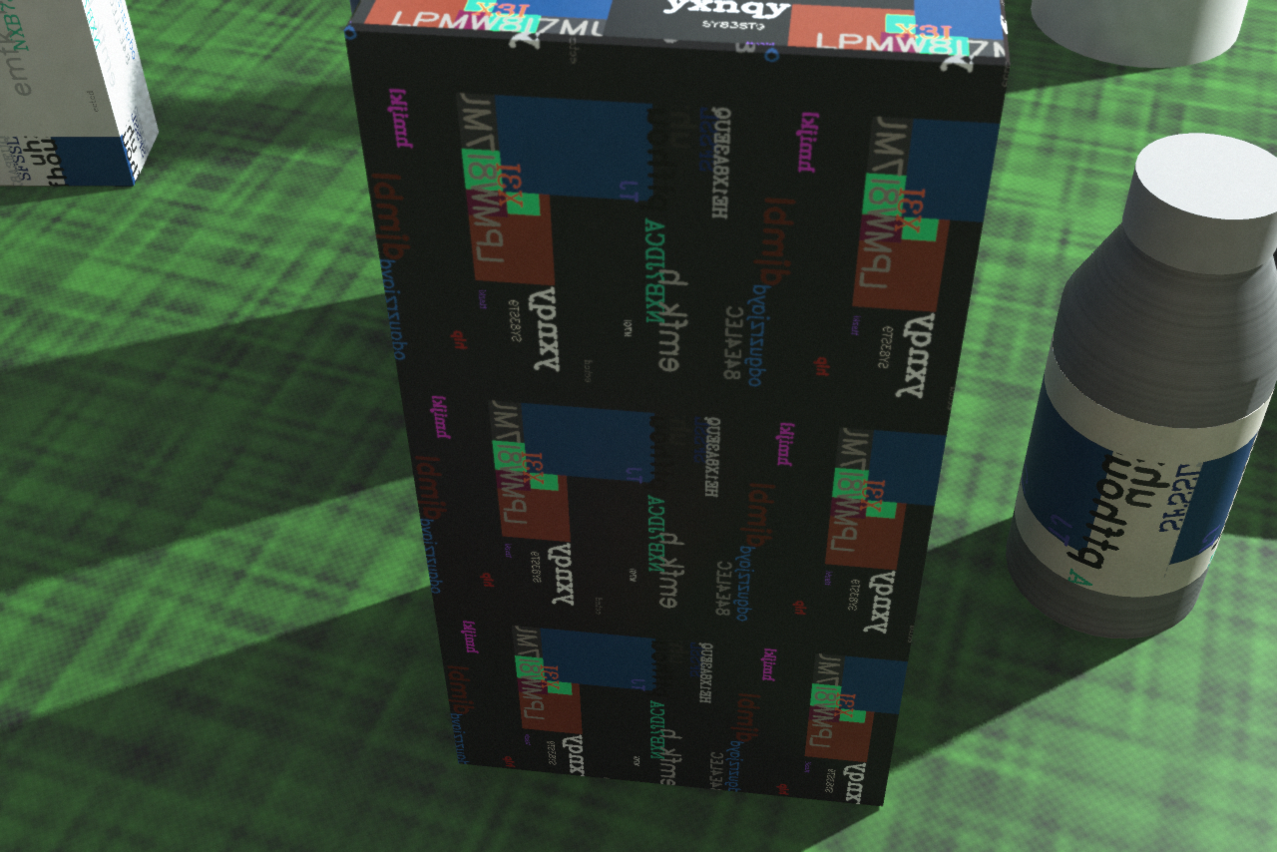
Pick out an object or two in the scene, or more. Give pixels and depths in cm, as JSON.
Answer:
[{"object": "bottle", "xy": [1152, 393], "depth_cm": 31.1}]

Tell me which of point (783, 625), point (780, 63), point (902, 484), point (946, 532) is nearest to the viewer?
point (780, 63)

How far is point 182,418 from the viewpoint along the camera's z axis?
42.1 centimetres

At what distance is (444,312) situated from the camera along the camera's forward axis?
0.249 metres

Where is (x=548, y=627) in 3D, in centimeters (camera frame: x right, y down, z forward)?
(-1.8, 3.9, 30.1)

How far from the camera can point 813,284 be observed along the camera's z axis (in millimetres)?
236

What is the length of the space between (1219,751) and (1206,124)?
26.3 centimetres

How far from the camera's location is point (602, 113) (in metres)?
0.220

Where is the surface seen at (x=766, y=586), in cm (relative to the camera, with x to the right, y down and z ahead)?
(2.4, 3.0, 28.4)

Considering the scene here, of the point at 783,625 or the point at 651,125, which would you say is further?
the point at 783,625

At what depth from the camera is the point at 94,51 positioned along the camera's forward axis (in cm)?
46.9

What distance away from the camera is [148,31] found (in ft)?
1.899

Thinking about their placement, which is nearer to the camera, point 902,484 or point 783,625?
point 902,484

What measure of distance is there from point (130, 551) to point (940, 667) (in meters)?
0.200

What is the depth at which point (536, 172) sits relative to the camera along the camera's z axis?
0.228 meters

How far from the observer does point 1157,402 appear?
1.023 feet

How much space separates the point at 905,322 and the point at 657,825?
0.138 meters

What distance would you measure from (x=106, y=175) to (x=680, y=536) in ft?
0.994
